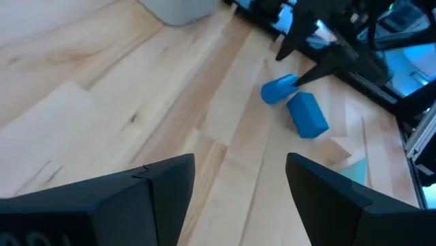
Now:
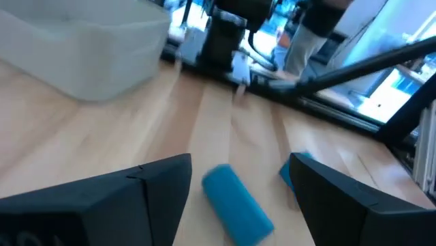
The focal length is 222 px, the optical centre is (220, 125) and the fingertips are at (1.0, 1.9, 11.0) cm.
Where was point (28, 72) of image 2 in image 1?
out of view
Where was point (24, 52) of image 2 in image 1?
out of view
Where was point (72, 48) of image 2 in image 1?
out of view
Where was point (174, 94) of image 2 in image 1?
[225, 31]
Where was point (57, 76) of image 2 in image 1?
[153, 2]
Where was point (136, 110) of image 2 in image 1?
[197, 37]
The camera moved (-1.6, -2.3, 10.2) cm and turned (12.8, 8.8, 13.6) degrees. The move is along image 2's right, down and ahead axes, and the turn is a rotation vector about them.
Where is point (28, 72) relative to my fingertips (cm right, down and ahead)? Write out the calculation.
Same point in image 1: out of view, so can't triangulate
Estimated depth ≈ 21.7 cm
Right of the camera ≈ -19.0 cm
Down from the camera ≈ -5.2 cm
Offset = (right, down, depth) − fingertips = (-19.0, -5.2, 21.7) − (1.0, 1.9, 11.0) = (-20.0, -7.1, 10.7) cm
Between the fingers? no
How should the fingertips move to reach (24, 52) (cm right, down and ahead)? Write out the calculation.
Same point in image 1: out of view, so can't triangulate
Estimated depth ≈ 20.1 cm
Right of the camera ≈ -18.0 cm
Down from the camera ≈ -6.6 cm
Offset = (right, down, depth) − fingertips = (-18.0, -6.6, 20.1) − (1.0, 1.9, 11.0) = (-19.0, -8.5, 9.1) cm
Between the fingers? no
